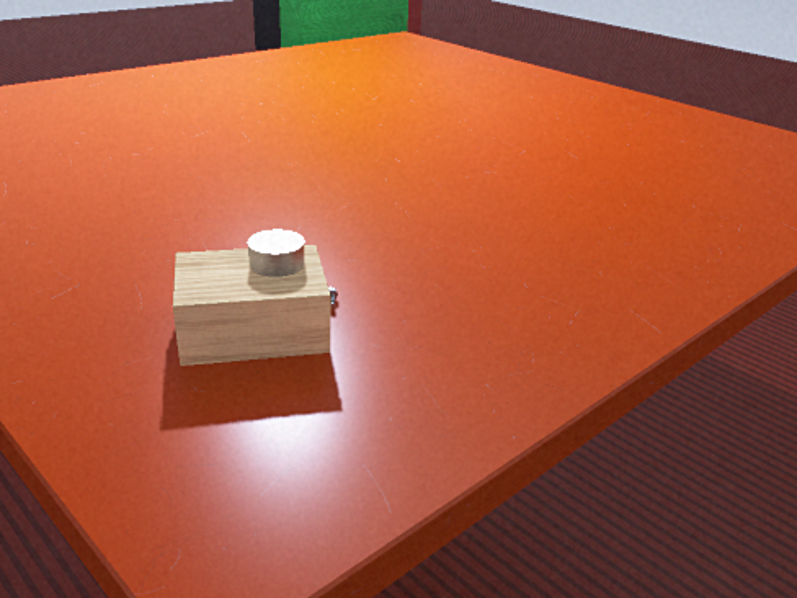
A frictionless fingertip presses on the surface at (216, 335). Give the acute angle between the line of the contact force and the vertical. 90 deg
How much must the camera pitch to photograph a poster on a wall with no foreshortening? 29 deg
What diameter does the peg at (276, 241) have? 4 cm
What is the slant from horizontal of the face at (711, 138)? 0 deg
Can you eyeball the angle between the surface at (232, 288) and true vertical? 90 deg
